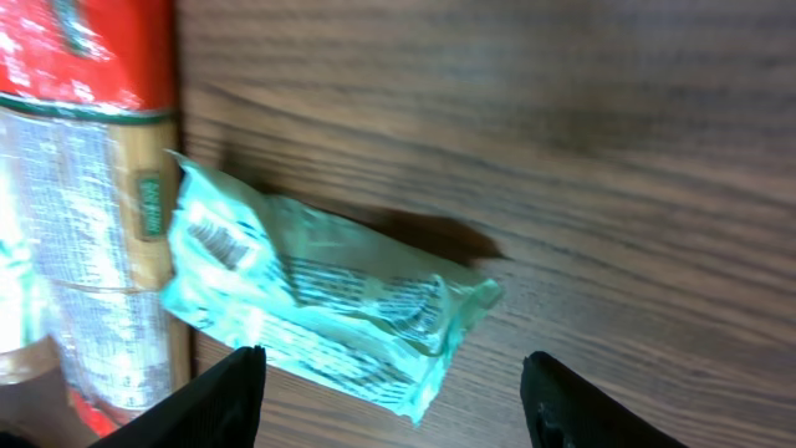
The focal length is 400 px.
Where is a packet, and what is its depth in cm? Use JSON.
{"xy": [296, 284], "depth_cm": 14.4}
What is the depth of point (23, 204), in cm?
15.9
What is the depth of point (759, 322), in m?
0.131
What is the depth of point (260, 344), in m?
0.158
